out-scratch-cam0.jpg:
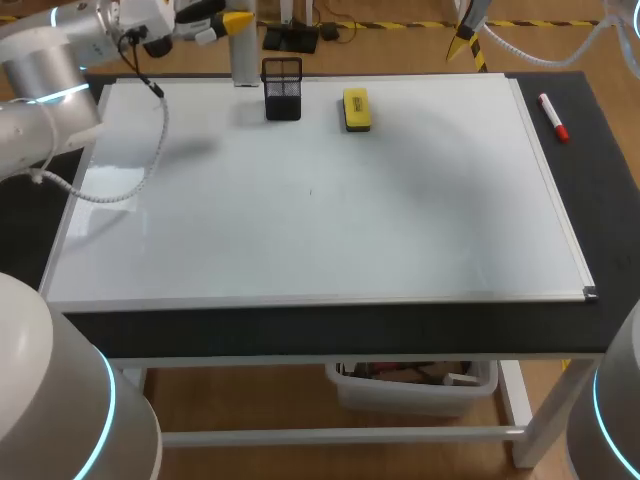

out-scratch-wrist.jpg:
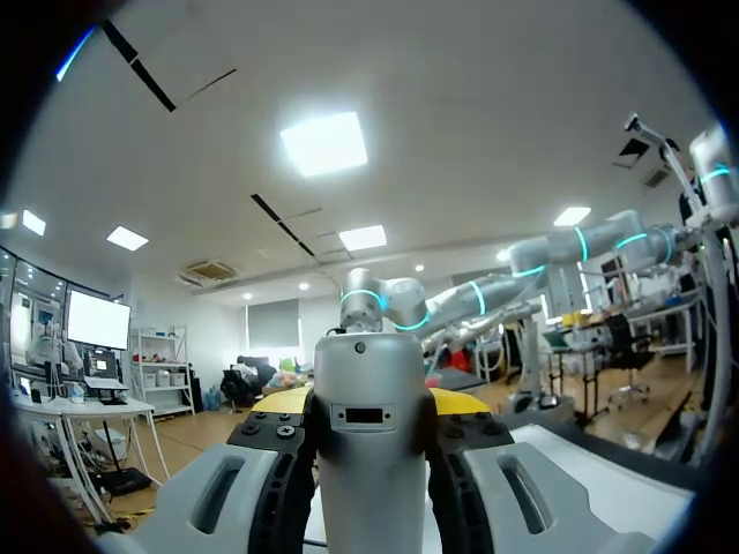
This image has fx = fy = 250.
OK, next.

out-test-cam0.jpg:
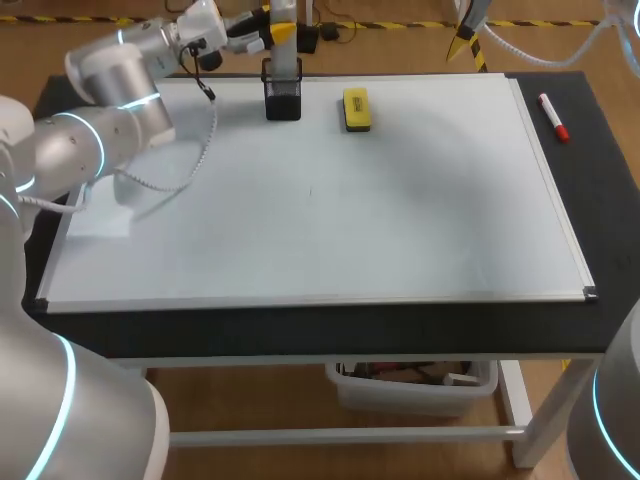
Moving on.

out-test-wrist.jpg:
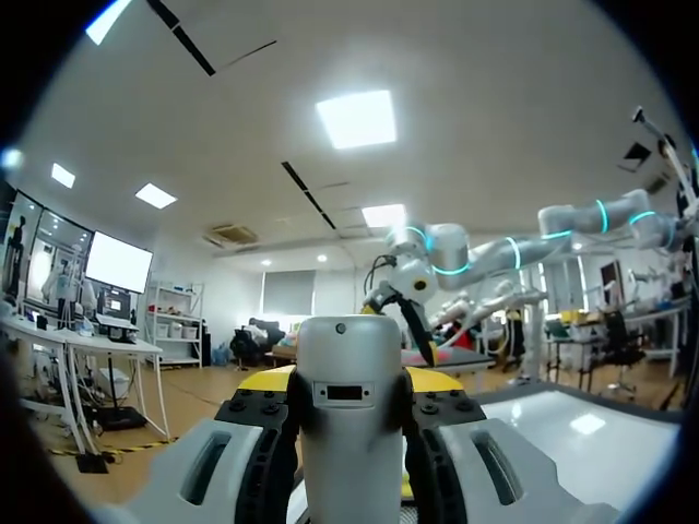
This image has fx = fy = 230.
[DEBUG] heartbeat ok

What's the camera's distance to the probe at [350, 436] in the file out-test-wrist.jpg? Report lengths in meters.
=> 0.08 metres
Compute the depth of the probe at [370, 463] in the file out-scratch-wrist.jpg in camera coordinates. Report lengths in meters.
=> 0.08 metres
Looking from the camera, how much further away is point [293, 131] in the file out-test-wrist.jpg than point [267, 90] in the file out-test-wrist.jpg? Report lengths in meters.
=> 0.49 metres
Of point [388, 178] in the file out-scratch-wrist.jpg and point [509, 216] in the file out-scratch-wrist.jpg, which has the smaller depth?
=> point [388, 178] in the file out-scratch-wrist.jpg
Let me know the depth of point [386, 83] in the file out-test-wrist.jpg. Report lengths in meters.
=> 1.32 metres
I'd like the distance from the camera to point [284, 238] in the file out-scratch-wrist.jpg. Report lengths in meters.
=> 3.13 metres
